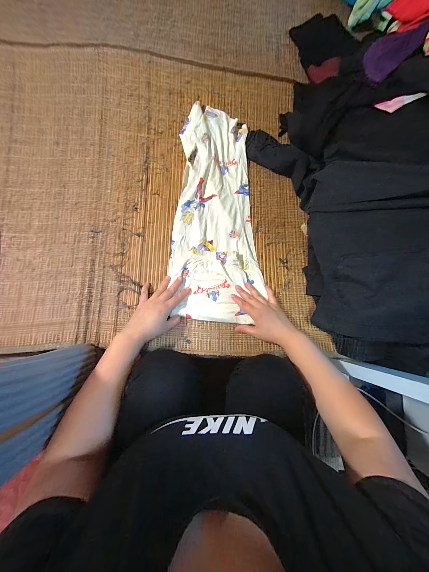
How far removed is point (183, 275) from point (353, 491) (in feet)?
1.370

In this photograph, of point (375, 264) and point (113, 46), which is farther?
point (113, 46)

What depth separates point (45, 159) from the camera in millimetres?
500

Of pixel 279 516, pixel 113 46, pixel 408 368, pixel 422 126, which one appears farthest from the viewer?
pixel 113 46

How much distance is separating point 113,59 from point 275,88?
1.401 ft

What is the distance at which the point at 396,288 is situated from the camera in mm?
361

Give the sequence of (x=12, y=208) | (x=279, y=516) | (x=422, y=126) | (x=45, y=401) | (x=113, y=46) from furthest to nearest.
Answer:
(x=113, y=46), (x=12, y=208), (x=422, y=126), (x=45, y=401), (x=279, y=516)

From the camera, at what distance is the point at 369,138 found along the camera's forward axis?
397 mm

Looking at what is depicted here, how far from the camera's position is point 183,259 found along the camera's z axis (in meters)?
0.496

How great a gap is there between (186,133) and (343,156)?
377mm

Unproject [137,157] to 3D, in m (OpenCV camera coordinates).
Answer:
(-0.195, -0.326, 0.524)

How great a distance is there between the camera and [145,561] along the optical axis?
0.150 metres

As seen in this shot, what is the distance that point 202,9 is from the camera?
599 mm

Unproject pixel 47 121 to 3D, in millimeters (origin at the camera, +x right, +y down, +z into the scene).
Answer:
(-411, -404, 509)

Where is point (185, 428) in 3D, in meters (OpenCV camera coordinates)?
(-0.037, 0.182, 0.265)

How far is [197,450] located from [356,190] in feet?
1.635

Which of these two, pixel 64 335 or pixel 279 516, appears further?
pixel 64 335

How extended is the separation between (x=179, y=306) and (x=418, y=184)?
0.474m

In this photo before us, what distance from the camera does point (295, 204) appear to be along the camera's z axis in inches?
21.58

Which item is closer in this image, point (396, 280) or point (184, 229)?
point (396, 280)

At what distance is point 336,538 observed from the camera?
176 millimetres

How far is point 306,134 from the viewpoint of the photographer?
1.629 ft

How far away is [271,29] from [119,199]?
68.7 cm
